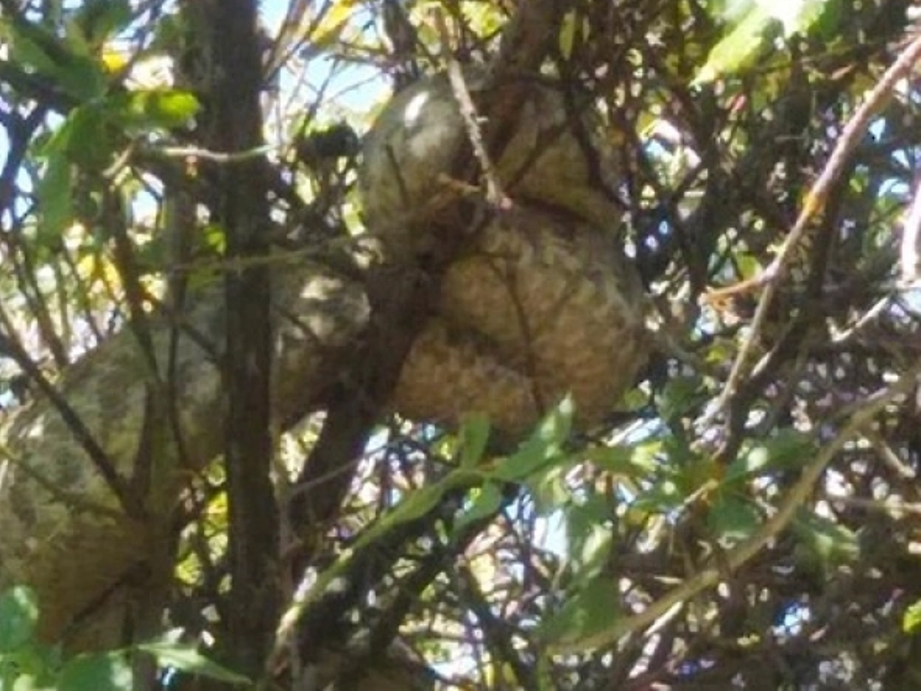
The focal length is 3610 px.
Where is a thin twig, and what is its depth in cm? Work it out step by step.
Pixel: (751, 543)
Edges: (552, 652), (913, 384)
Apparent span = √((913 - 552)² + (652 - 384)²) = 450 px
Real span ≈ 26.4 cm
Depth = focal length × real span / apparent span = 3610 × 26.4 / 450 = 211.8 cm
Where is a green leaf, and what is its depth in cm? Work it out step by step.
Pixel: (190, 662)
Edges: (141, 644), (250, 683)
Apparent span = √((250 - 141)² + (683 - 644)²) = 116 px
Real span ≈ 6.4 cm
Depth = focal length × real span / apparent span = 3610 × 6.4 / 116 = 199.2 cm
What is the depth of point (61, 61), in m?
2.07
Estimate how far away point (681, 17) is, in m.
2.46
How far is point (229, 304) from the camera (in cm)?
232.5
